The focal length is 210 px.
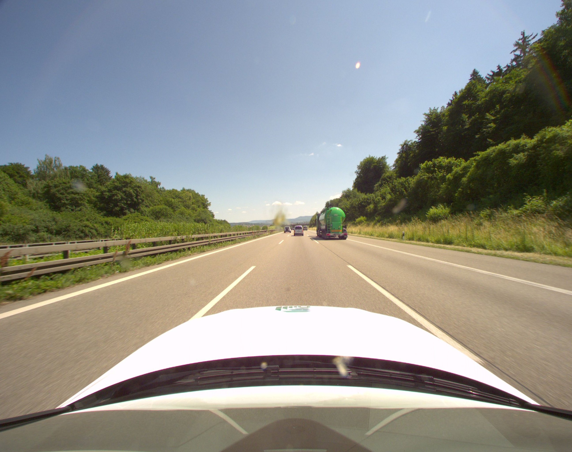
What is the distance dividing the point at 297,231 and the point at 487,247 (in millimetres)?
26175

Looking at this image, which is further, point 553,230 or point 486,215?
point 486,215

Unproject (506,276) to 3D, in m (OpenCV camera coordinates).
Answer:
(6.15, 1.44, 6.07)

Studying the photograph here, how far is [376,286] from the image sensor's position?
5.31m

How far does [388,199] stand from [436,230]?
938 inches

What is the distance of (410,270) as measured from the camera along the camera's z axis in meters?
7.06

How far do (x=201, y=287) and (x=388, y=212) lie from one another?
40900 mm

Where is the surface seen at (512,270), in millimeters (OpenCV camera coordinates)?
(7005, 1432, 6741)

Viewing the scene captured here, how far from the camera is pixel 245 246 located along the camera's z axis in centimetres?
1791

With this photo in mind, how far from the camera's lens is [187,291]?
5.14 m

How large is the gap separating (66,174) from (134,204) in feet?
49.0

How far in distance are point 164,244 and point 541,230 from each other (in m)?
20.2

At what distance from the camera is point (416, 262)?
862cm

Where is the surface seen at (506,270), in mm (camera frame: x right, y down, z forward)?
(6906, 1438, 6834)

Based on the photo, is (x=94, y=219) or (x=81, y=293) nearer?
(x=81, y=293)

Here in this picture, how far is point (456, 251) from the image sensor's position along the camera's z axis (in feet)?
38.9

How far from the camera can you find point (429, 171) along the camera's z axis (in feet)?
90.1

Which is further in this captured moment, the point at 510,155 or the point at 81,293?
the point at 510,155

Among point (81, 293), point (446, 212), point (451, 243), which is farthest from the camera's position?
point (446, 212)

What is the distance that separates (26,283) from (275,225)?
7332cm

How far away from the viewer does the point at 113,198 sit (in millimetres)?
52902

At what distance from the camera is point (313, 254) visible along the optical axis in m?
11.7

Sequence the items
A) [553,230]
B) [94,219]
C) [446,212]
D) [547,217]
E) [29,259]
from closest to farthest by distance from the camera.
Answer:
[29,259] → [553,230] → [547,217] → [446,212] → [94,219]
